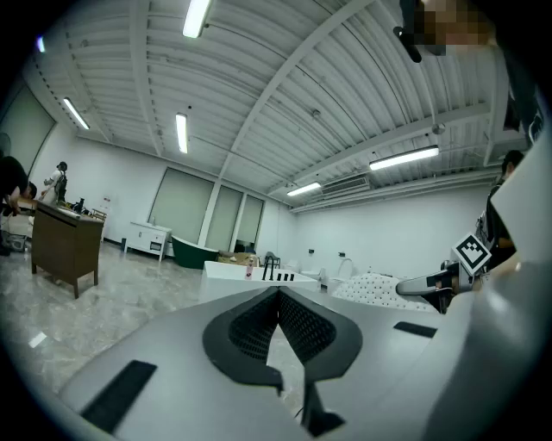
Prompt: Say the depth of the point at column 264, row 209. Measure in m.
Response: 4.93 m

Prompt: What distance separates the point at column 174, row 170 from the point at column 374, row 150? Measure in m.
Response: 5.20 m

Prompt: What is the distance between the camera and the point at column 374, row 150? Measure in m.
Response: 1.80 m

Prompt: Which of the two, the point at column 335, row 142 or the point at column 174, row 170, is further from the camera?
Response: the point at column 174, row 170

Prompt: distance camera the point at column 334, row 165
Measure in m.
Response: 2.50 m

